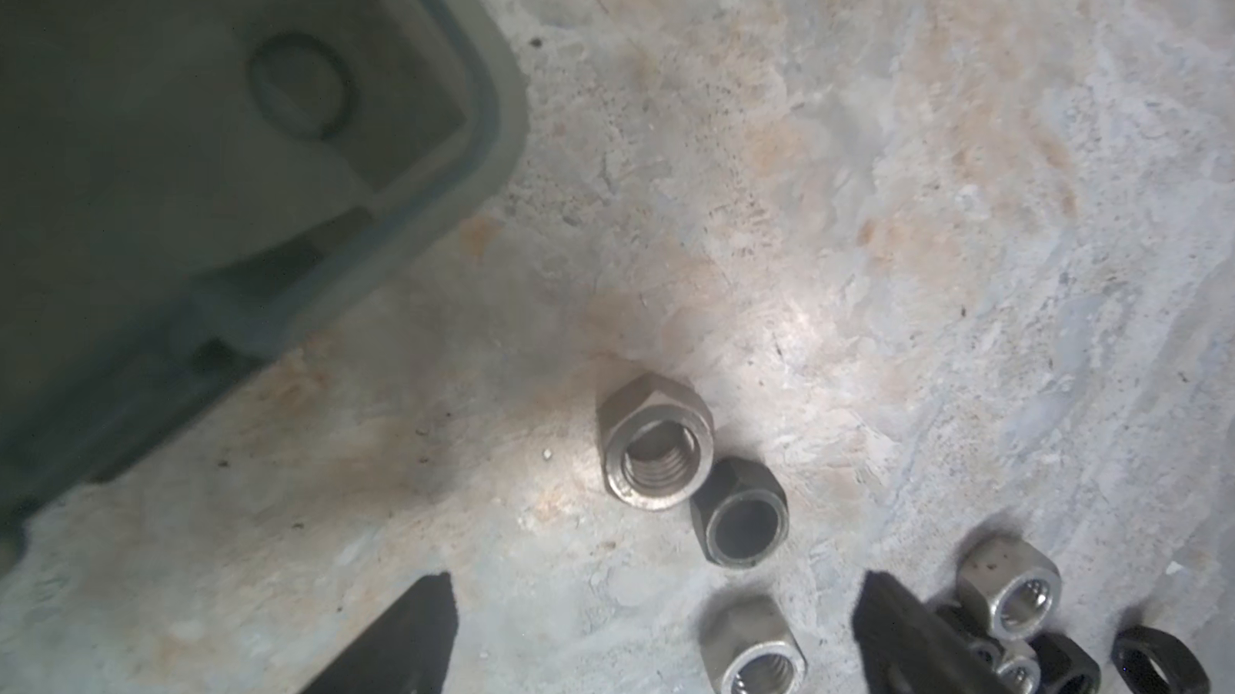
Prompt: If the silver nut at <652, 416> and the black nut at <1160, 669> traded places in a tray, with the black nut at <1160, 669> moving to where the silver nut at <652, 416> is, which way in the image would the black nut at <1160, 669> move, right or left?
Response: Left.

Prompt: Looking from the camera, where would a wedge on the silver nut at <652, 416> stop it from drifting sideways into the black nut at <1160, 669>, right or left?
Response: Right.

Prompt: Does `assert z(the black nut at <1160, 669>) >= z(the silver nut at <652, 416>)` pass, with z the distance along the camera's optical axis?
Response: Yes.

